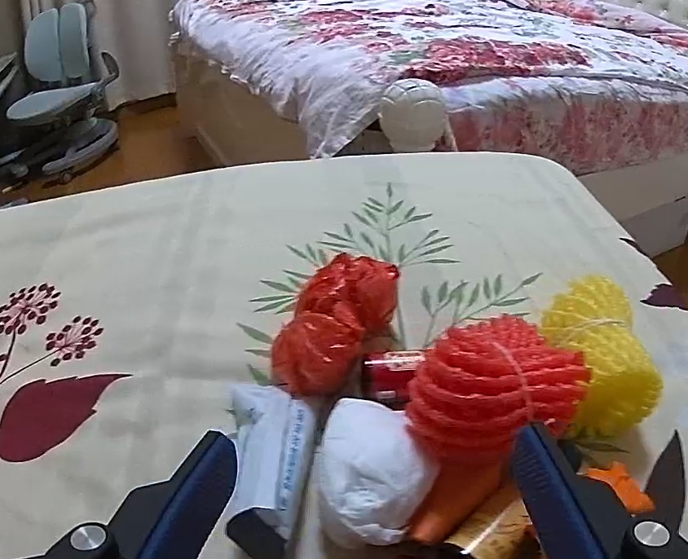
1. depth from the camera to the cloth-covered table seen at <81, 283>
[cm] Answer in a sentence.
The estimated depth of the cloth-covered table seen at <81, 283> from the camera is 31.2 centimetres.
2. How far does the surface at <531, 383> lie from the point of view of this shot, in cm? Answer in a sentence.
The depth of the surface at <531, 383> is 16.1 centimetres.
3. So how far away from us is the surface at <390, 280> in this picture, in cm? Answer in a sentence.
Seen from the camera, the surface at <390, 280> lies at a depth of 24.3 centimetres.
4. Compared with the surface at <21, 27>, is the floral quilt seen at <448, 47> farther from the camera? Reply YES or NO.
NO
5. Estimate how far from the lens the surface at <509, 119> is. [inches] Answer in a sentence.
The surface at <509, 119> is at a depth of 29.5 inches.
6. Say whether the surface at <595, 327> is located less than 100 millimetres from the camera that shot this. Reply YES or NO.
NO
